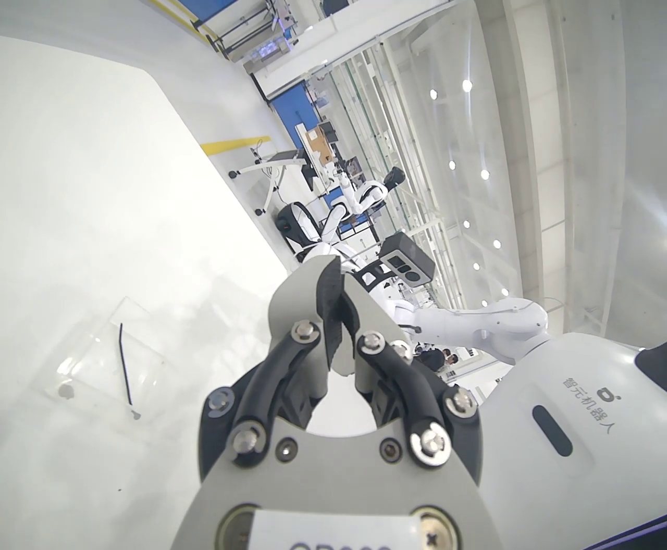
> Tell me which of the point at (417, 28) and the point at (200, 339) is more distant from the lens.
The point at (417, 28)
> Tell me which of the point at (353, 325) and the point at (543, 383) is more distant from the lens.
The point at (543, 383)
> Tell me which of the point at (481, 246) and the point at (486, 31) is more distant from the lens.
The point at (481, 246)
